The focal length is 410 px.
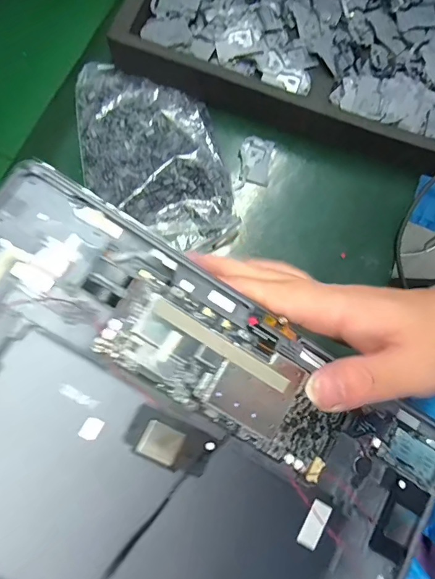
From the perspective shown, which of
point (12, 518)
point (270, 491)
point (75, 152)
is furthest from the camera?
point (75, 152)

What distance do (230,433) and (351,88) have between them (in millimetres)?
384

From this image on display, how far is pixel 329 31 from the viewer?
0.442m

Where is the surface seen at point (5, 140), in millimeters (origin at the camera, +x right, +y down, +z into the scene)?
(-223, -157, 427)

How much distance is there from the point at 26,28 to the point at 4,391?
18.22 inches

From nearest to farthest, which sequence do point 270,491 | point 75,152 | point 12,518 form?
point 12,518 < point 270,491 < point 75,152

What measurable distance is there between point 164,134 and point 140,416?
0.311 metres

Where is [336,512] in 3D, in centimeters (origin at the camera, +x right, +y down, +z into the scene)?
(5.8, 10.9, 19.8)

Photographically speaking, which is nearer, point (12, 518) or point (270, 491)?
point (12, 518)

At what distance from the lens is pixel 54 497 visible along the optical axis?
17.7 cm

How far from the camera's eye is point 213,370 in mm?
193

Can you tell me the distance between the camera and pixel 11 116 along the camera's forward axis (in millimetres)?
435

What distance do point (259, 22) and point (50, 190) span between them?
363 millimetres

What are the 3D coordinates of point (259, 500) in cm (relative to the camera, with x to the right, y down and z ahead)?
(2.0, 10.1, 19.4)

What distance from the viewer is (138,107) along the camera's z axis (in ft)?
1.364

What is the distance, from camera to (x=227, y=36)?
424 mm

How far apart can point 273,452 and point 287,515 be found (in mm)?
31

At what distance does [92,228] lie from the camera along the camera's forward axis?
0.188 m

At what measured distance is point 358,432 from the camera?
20.5 cm

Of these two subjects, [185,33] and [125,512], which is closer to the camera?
[125,512]

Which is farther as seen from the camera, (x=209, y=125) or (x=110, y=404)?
(x=209, y=125)

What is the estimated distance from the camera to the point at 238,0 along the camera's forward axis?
1.448 ft
